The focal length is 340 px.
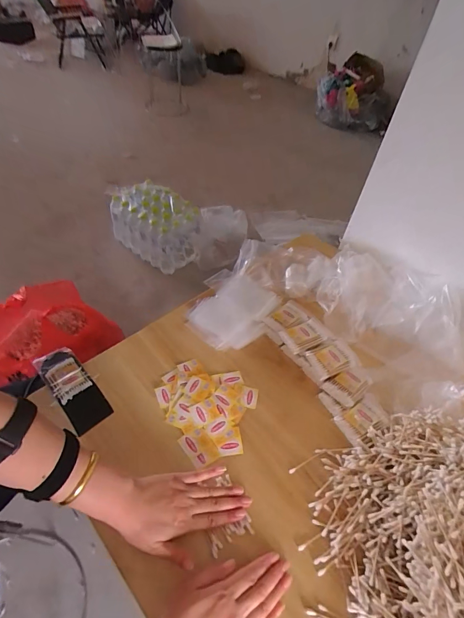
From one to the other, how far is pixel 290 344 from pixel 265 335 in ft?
0.22

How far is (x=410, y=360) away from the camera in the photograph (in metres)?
0.65

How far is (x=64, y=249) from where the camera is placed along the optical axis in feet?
5.11

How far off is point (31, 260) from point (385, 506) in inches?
62.47

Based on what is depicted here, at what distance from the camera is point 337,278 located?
69.4cm

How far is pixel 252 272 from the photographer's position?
0.76 metres

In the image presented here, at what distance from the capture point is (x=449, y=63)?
23.21 inches

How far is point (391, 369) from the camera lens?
64.6cm

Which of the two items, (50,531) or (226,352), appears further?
(50,531)

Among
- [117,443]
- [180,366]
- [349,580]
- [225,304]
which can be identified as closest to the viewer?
[349,580]

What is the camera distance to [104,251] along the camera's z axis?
1.55 metres

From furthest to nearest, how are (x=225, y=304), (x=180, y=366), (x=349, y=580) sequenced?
(x=225, y=304) → (x=180, y=366) → (x=349, y=580)

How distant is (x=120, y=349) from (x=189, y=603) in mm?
404

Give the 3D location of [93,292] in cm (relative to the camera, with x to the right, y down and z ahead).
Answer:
(-58.3, -7.1, 142.9)

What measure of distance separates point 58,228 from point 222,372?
1.35 m

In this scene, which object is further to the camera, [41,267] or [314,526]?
[41,267]

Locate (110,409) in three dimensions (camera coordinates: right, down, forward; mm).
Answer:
(-207, 170, 578)

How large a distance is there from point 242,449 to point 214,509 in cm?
9.9

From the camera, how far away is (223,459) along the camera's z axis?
533 mm

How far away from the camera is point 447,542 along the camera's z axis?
36.0 centimetres

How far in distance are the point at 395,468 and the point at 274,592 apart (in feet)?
0.74

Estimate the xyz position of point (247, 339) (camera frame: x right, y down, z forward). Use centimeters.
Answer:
(3.1, 6.0, 66.7)

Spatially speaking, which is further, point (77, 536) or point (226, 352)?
point (77, 536)
